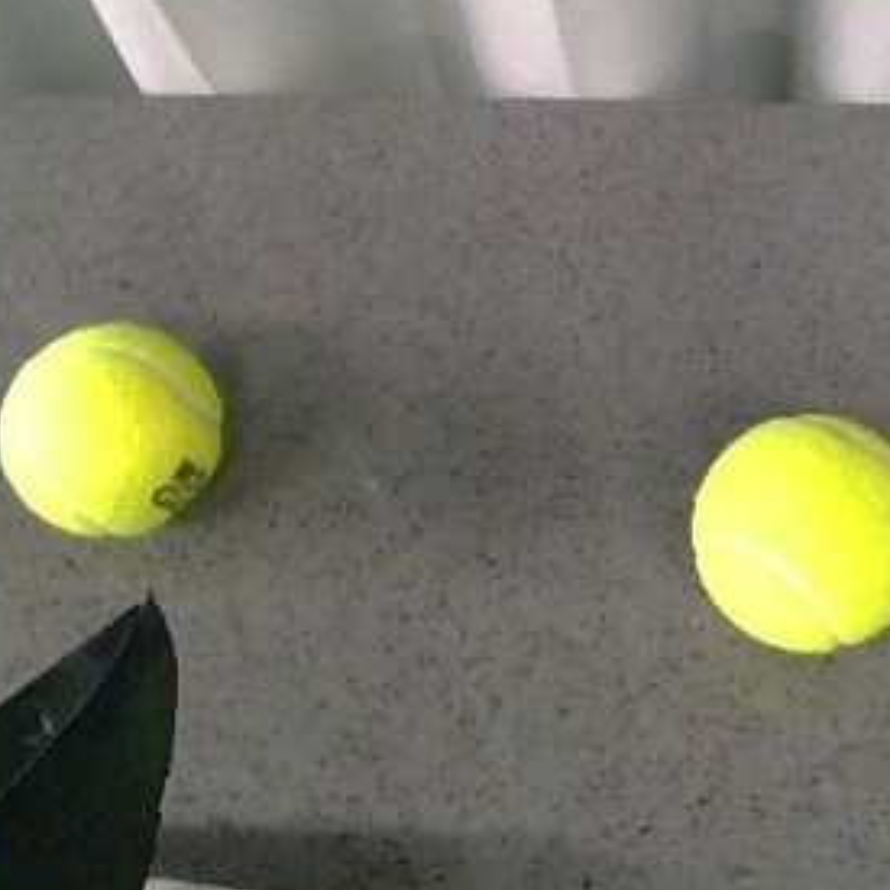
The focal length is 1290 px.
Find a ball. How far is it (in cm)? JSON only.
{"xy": [813, 522], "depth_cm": 34.1}
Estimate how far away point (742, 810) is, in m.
0.356
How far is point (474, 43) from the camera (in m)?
0.505
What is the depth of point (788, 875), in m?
0.345
